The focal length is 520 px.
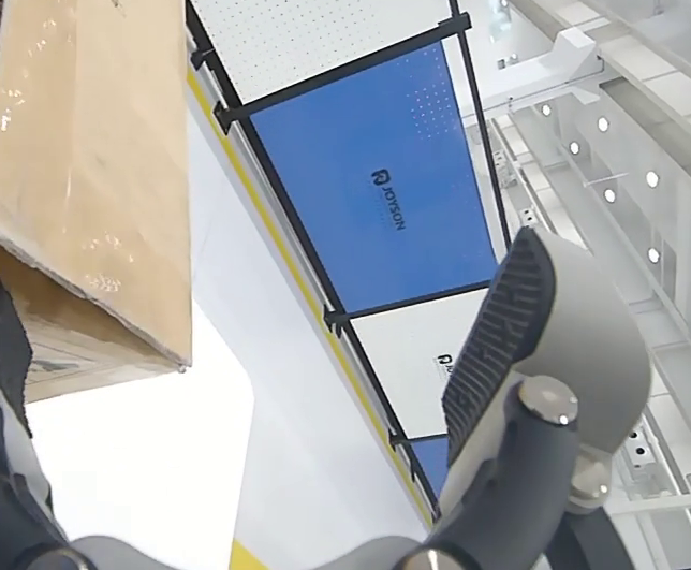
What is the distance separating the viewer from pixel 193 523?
0.457 m

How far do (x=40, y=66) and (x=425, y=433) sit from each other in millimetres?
4397

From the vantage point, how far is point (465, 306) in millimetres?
3331

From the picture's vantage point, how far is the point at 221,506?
1.650ft

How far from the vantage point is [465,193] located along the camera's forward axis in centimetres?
279.2

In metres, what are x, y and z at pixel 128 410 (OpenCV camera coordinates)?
(-0.171, 0.103, 0.399)

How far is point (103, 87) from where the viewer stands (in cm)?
16.6

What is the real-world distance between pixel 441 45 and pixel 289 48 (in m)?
0.689

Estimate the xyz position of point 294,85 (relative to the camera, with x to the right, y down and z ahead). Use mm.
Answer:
(-256, -917, 2402)

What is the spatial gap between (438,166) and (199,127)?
48.67 inches

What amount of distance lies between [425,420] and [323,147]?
239.9 cm

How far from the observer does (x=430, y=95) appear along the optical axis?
7.999 feet

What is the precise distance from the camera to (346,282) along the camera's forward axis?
333.2 cm

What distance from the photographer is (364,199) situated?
286.2 cm

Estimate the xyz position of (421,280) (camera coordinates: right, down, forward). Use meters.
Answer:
(0.421, 0.017, 3.243)

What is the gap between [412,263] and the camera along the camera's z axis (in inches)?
124.06
